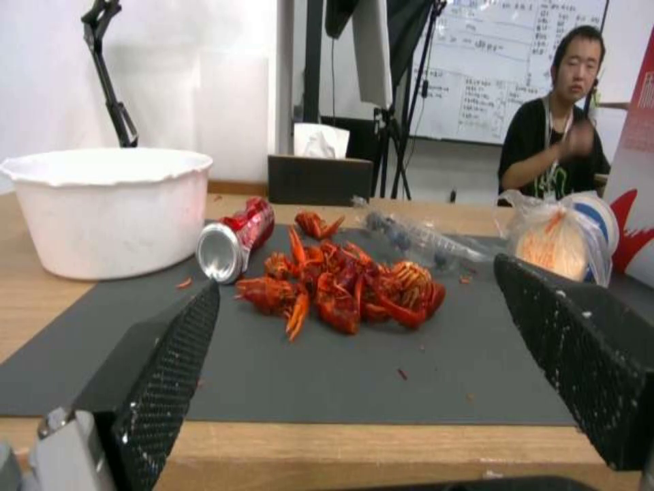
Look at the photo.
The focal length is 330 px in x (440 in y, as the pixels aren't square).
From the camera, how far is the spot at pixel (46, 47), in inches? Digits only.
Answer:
28.2
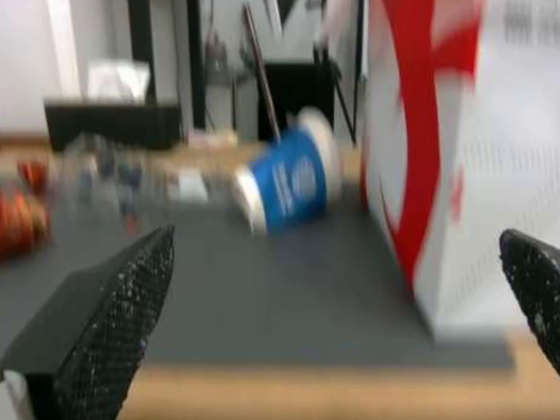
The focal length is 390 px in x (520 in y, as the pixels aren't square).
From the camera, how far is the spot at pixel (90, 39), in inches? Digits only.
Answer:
35.3
